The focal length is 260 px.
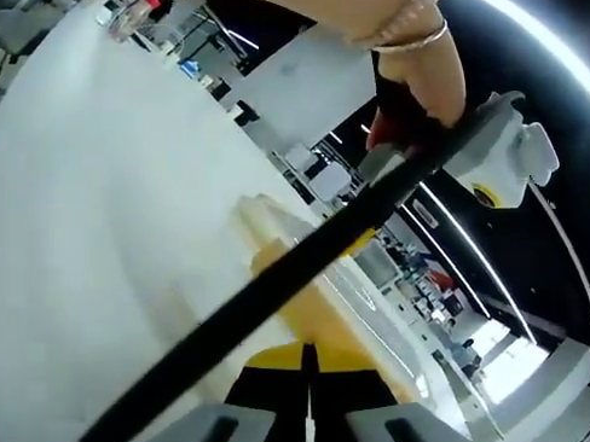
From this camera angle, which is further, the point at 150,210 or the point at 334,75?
the point at 334,75

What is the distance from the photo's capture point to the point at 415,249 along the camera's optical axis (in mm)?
4893

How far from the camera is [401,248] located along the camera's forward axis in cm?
502.9

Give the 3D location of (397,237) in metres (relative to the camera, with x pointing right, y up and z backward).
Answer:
(2.153, -0.335, -5.091)

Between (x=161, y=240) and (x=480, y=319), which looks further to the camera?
(x=480, y=319)

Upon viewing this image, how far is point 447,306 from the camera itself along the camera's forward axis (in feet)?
13.633

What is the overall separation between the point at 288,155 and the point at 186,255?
2728 mm

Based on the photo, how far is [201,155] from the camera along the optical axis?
0.565 metres

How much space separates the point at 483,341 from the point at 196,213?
5.807 metres

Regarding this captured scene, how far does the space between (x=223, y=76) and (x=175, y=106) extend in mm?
3370

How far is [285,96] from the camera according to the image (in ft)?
9.457

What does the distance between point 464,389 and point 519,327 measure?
3.117 m

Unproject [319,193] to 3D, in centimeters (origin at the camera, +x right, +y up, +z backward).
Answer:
(26.1, 28.9, -268.8)

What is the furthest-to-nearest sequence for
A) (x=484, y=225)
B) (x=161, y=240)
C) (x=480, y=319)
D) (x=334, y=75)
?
(x=480, y=319), (x=484, y=225), (x=334, y=75), (x=161, y=240)

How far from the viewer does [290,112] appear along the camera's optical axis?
9.270 ft

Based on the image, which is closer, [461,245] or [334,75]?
[334,75]

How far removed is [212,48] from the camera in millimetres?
3675

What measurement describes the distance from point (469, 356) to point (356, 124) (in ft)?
17.137

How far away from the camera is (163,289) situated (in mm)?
196

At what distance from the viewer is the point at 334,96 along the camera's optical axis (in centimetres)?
301.4

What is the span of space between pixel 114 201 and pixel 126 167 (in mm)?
79

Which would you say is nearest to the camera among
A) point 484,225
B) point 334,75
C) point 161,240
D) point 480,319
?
point 161,240

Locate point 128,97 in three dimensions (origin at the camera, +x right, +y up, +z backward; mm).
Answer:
(-362, 270, -418)
